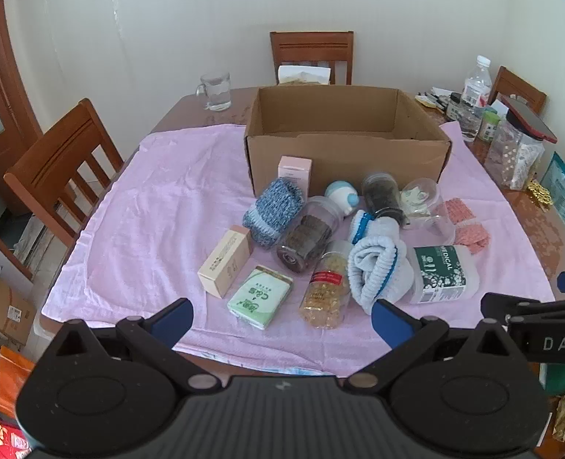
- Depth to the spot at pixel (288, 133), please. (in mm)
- 539 millimetres.
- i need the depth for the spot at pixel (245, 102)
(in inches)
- Approximately 27.2 inches.
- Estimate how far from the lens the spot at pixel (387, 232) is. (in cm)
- Looks like 30.0 centimetres.
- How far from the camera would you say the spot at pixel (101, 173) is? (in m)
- It's roughly 0.697 metres from the lens.
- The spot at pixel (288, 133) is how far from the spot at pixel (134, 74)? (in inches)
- It's about 47.6 inches.
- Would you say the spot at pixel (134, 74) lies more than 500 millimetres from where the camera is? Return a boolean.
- true
